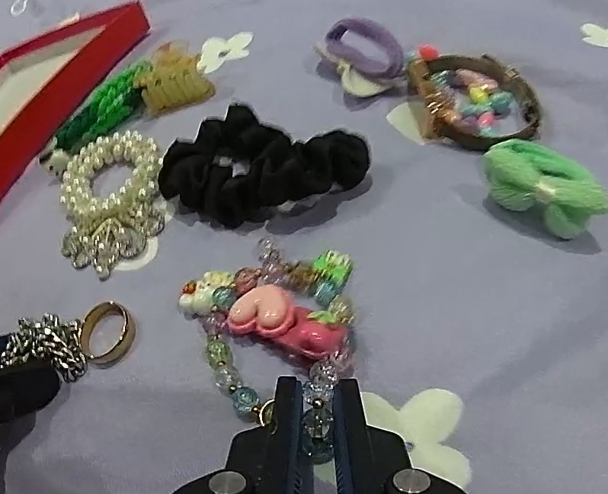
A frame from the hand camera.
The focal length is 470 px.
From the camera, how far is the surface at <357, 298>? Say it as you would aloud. Six inches
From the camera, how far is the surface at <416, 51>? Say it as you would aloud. Nine inches
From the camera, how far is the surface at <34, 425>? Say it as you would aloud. Five inches
